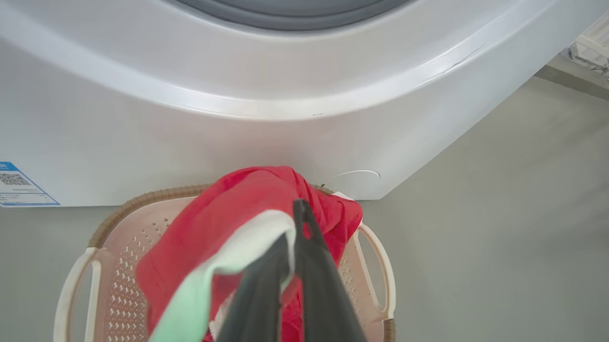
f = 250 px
**Question:** Compute the depth of the surface at (154, 194) in camera coordinates. Tell me briefly.
**Answer:** Approximately 25.8 centimeters.

**Question:** Compute the depth of the surface at (251, 145) in camera coordinates. Tell me briefly.
**Answer:** Approximately 27.2 centimeters.

**Question:** Compute the depth of the surface at (380, 37) in camera coordinates. Tell me briefly.
**Answer:** Approximately 20.1 centimeters.

**Question:** Compute the depth of the surface at (555, 318) in camera coordinates. Tell me briefly.
**Answer:** Approximately 47.8 centimeters.

**Question:** Compute the depth of the surface at (262, 63) in camera coordinates. Tell me briefly.
**Answer:** Approximately 20.2 centimeters.

**Question:** Compute the depth of the surface at (338, 149) in camera coordinates. Tell me briefly.
**Answer:** Approximately 30.9 centimeters.

**Question:** Please report the distance between the lens and the surface at (345, 267). Answer in a sentence.
**Answer:** The depth is 28.7 centimeters.

**Question:** Can you estimate how far the surface at (555, 318) is from the surface at (345, 267)? Tell me briefly.
**Answer:** About 52.3 centimeters.

